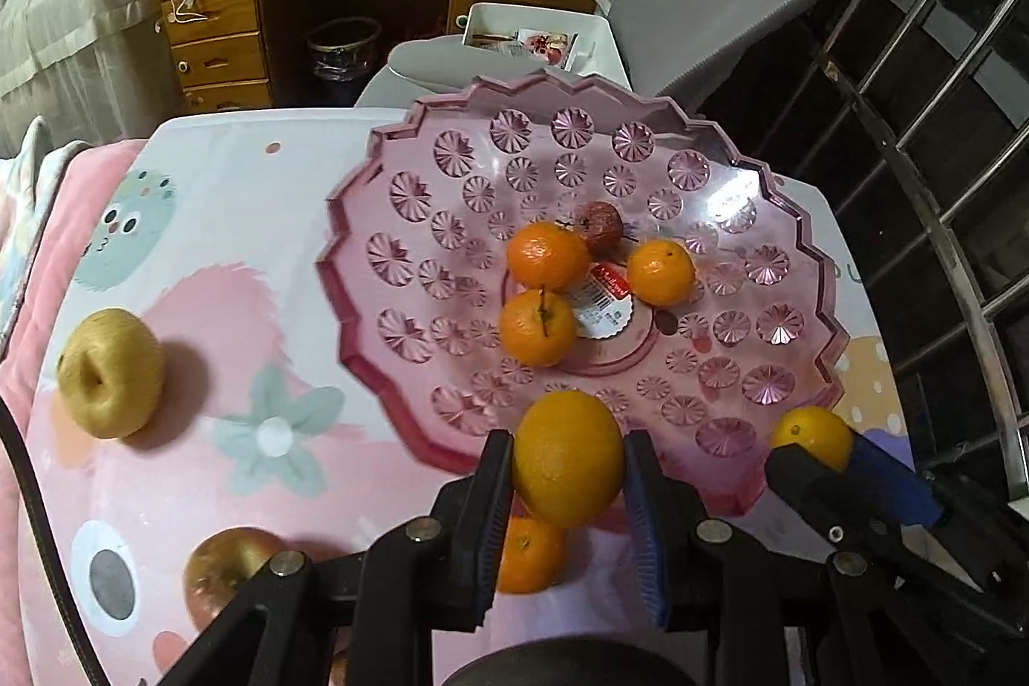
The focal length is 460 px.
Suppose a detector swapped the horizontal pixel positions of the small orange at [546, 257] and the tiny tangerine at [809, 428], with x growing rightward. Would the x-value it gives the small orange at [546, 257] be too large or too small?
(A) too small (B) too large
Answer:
(B) too large
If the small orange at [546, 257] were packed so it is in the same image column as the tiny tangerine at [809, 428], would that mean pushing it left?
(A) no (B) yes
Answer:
(A) no
